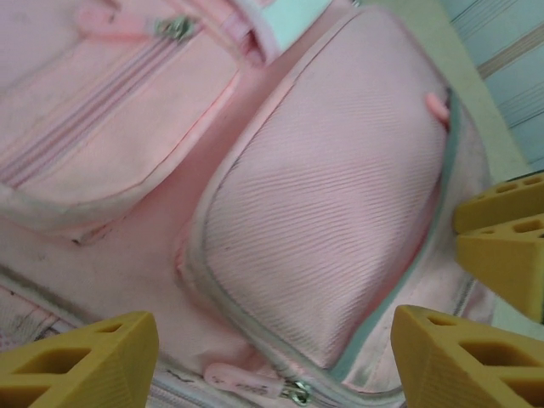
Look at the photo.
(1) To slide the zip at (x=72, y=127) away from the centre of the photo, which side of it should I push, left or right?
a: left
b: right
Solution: b
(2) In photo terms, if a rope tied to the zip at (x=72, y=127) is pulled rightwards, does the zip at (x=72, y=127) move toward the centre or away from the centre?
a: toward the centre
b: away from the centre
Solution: a
